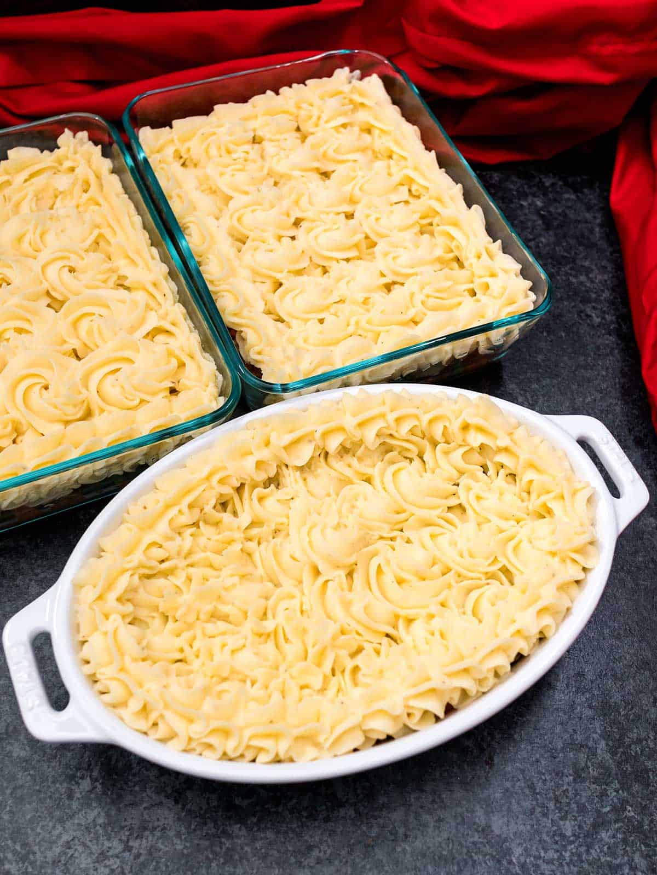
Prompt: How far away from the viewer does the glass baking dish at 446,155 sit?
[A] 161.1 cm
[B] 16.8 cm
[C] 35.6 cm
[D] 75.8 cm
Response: D

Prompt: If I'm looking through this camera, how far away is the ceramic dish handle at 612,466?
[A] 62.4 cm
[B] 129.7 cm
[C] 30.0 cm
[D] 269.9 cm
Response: A

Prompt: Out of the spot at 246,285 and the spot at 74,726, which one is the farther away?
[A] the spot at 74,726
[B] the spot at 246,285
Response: B

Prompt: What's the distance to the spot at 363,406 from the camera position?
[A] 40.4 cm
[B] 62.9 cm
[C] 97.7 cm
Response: B

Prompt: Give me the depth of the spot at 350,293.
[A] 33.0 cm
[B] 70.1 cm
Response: B

